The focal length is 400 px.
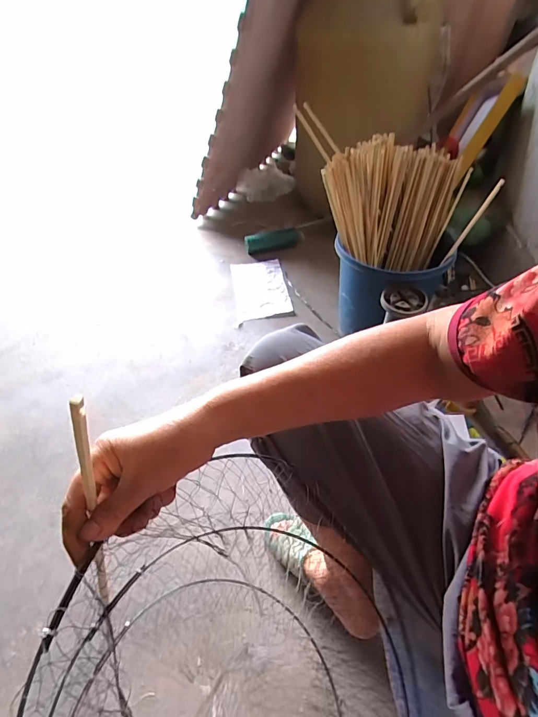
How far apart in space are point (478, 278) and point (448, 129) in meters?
0.523

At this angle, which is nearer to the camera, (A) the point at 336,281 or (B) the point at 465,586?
(B) the point at 465,586

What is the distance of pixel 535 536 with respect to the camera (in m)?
0.321

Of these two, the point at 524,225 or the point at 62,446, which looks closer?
the point at 62,446

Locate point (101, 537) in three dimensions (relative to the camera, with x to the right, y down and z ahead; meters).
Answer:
(-0.117, 0.126, 0.281)

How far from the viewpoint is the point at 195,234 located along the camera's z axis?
141.7cm

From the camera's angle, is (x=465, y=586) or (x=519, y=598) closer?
(x=519, y=598)

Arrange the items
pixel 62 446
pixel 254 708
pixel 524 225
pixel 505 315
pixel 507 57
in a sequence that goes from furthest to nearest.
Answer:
pixel 507 57
pixel 524 225
pixel 62 446
pixel 254 708
pixel 505 315

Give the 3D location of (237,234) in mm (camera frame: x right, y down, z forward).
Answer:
(-118, -465, 1498)

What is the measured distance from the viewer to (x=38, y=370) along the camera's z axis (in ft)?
3.363

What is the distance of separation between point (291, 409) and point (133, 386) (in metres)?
0.731

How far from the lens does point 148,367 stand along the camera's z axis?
1003 millimetres

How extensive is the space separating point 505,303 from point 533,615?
22.0 cm

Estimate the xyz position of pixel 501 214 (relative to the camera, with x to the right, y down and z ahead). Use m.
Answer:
(0.648, -0.402, 1.121)

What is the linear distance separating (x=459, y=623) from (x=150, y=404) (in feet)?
2.512

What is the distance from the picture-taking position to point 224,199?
157.9 cm

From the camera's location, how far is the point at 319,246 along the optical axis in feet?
4.289

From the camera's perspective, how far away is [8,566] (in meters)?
0.695

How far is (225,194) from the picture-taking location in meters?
1.550

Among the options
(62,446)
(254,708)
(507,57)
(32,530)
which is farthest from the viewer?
(507,57)

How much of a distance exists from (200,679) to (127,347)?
0.742 m

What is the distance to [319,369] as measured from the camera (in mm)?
329

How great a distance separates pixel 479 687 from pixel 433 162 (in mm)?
888
